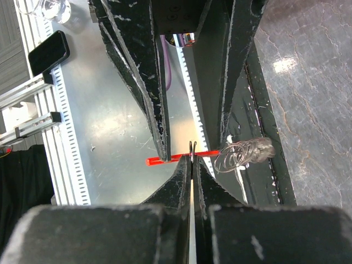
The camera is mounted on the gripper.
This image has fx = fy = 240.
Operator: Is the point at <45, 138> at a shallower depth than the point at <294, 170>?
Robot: No
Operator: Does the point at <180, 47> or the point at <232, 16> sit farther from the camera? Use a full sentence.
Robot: Measured from the camera, the farther of the point at <180, 47> and the point at <232, 16> is the point at <180, 47>.
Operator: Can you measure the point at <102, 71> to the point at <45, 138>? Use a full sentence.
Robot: The vector from the point at <102, 71> to the point at <45, 138> has a length of 10.7 inches.
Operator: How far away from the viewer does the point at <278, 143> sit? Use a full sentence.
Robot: The point at <278, 143> appears at a camera distance of 17.3 inches.
